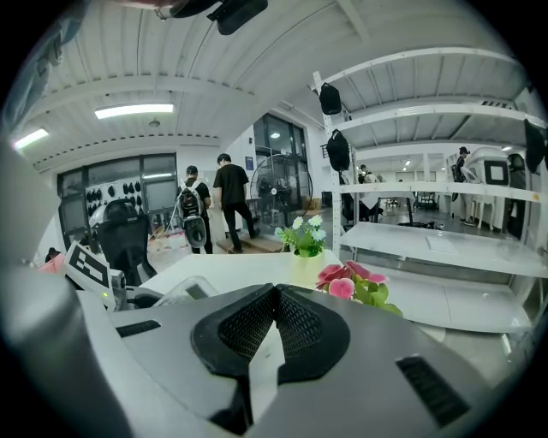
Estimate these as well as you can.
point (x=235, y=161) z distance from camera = 3.58m
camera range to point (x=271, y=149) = 4.86m
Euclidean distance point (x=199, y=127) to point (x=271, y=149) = 3.07m
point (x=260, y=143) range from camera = 4.51m
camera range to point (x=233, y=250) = 2.29m
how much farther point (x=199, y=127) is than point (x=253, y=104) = 0.53m
